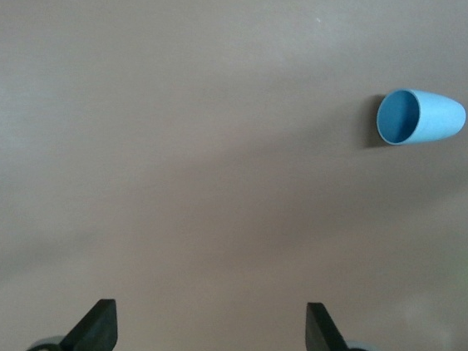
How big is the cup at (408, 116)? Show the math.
True size ≈ 12.5 cm
Edge pixels: (376, 116), (465, 116)
Size in the image = 465 - 376 = 89 px
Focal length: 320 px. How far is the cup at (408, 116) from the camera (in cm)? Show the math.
Depth = focal length × true size / size in the image = 320 × 12.5 / 89 = 44.9 cm
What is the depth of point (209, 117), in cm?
43.1
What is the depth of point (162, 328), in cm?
50.8
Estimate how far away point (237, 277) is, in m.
0.51
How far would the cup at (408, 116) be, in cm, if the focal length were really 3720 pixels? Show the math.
Depth = focal length × true size / size in the image = 3720 × 12.5 / 89 = 522.5 cm
